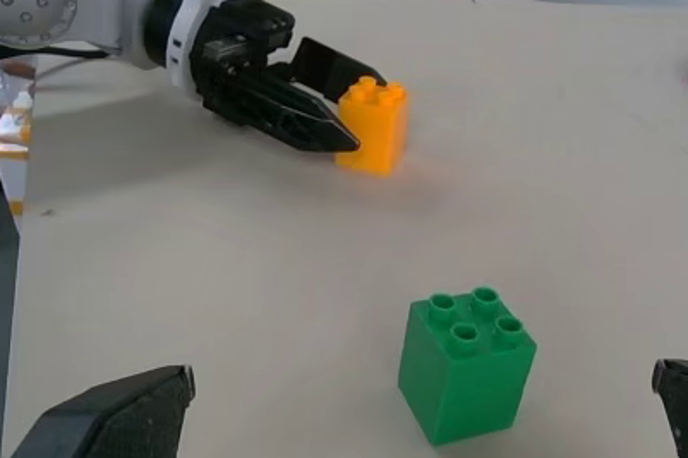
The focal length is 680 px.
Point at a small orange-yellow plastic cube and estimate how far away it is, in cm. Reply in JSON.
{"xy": [374, 110], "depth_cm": 34.6}
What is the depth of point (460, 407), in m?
0.222
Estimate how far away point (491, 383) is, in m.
0.221
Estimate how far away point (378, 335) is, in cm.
26.9
